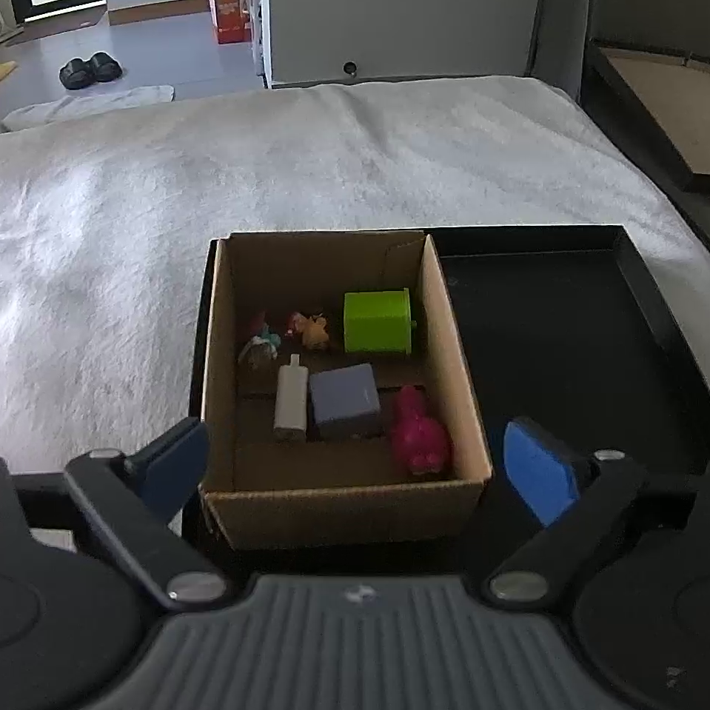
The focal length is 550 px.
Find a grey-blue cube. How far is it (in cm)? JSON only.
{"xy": [346, 403], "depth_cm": 34.3}
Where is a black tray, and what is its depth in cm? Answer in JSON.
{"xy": [568, 326], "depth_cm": 45.6}
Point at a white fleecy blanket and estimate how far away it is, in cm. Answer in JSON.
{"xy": [4, 293], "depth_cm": 46.7}
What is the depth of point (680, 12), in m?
0.819
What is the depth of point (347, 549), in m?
0.316
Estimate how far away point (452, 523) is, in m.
0.293
